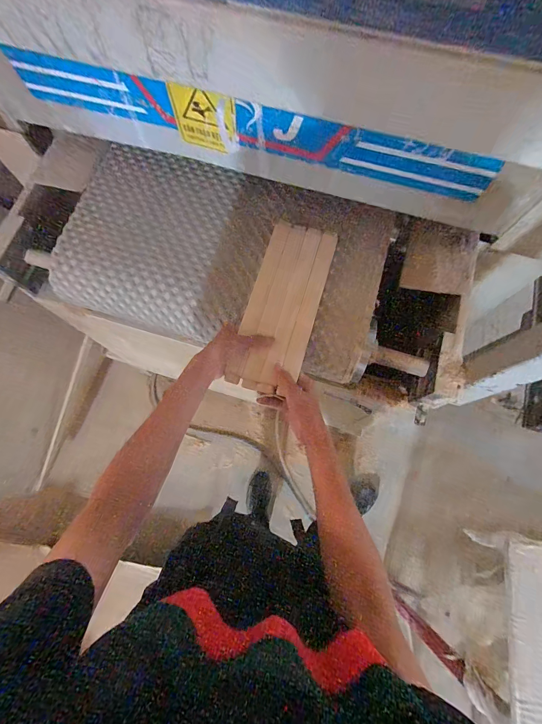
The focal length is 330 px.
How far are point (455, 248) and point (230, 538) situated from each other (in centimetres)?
80.2

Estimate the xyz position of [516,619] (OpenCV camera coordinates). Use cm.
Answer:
(44.6, 46.8, 60.1)

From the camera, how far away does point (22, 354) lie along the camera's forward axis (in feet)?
3.481

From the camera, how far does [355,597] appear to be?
1218 mm

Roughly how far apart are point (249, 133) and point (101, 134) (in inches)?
14.59

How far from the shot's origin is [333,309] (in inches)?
23.79

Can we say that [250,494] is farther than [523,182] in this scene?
Yes

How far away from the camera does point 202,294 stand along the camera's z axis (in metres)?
0.621

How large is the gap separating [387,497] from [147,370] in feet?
3.758

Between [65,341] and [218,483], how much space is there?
2.665 feet

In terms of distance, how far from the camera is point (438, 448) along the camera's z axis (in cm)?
134.5

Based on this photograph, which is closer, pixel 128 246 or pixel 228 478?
pixel 128 246

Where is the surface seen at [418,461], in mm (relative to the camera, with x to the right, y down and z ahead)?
(607, 411, 1364)

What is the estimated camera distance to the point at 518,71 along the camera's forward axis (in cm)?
18.4

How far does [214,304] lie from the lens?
619 mm

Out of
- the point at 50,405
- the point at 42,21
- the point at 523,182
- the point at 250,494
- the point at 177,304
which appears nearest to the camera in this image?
the point at 42,21

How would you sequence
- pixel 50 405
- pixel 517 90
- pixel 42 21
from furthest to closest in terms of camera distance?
pixel 50 405, pixel 42 21, pixel 517 90

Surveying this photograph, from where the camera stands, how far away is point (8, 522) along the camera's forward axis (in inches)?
50.14

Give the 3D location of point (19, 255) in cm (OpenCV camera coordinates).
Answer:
(-55.1, -23.4, 72.6)

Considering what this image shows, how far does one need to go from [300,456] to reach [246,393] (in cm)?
93.1

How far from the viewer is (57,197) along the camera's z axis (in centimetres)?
74.7

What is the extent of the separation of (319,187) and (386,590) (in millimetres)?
1285

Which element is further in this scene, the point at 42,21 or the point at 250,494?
the point at 250,494
